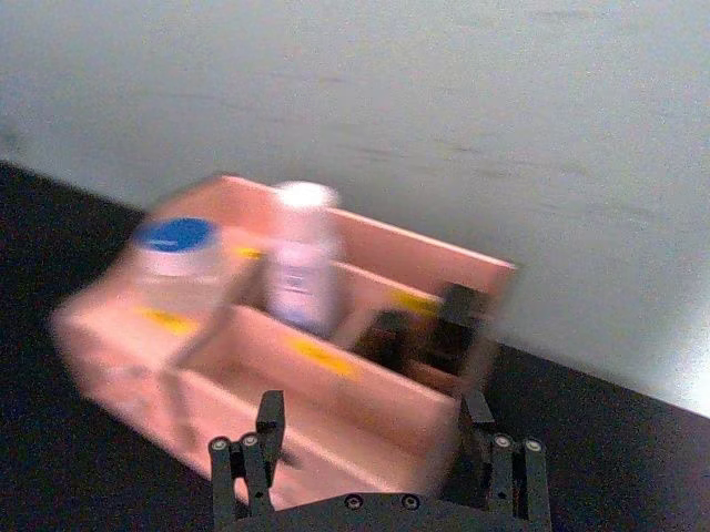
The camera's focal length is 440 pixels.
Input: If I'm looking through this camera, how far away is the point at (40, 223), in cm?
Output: Somewhere near 58.8 cm.
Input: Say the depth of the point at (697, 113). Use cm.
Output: I'd say 29.2 cm.
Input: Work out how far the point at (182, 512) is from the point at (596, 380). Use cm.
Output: Looks like 36.4 cm.
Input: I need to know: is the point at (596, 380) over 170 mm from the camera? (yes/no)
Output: yes
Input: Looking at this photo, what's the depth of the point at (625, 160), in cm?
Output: It's 32.5 cm away.
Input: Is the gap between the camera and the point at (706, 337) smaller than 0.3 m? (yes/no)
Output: no
